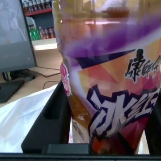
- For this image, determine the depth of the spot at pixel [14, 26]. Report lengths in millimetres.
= 554
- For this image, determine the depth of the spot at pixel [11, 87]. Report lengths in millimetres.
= 674
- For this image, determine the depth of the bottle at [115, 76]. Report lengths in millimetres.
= 62
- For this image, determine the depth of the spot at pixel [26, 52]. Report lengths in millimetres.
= 568
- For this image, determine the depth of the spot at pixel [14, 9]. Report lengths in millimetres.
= 541
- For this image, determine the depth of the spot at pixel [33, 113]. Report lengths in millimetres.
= 416
